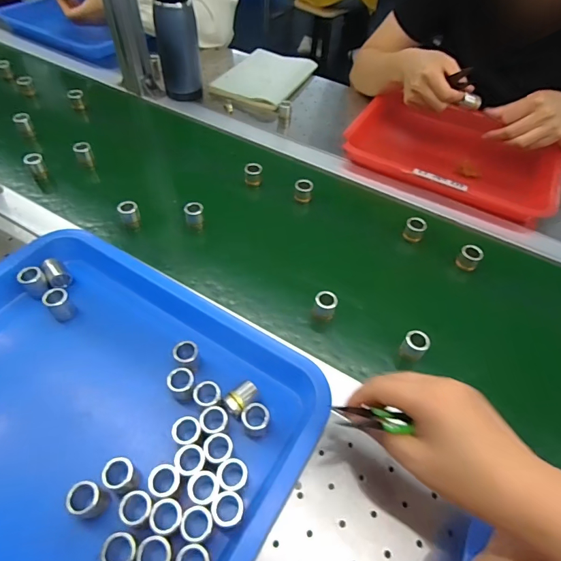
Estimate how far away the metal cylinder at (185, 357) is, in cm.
37.2
